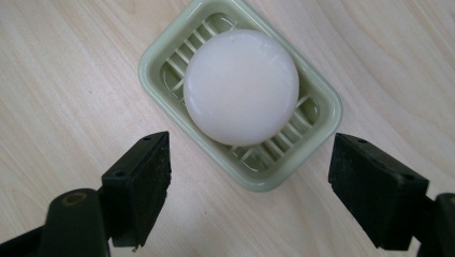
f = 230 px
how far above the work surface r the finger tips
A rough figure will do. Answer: 7 centimetres.
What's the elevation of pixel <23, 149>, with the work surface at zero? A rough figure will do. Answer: 0 centimetres.
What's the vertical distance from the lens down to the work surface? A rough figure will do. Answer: 18 centimetres.
